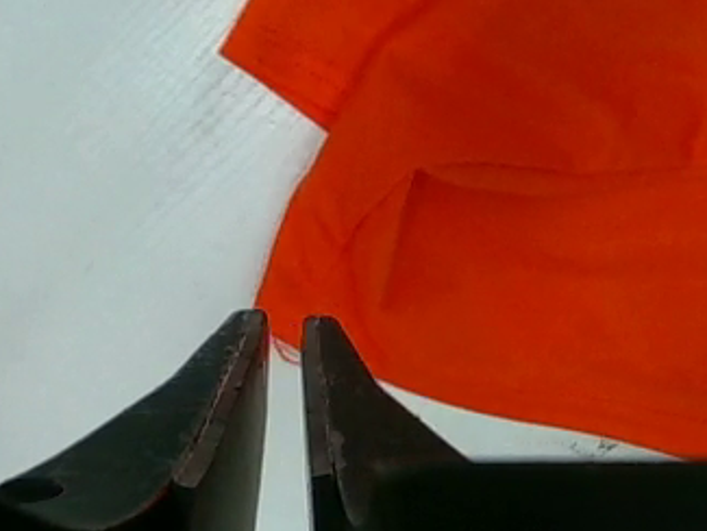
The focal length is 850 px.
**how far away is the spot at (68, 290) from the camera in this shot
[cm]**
32.2 centimeters.

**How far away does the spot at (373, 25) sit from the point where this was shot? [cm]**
27.4 centimeters.

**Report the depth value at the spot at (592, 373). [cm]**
30.9 centimeters.

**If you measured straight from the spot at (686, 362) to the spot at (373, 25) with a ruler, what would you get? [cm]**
16.0 centimeters.

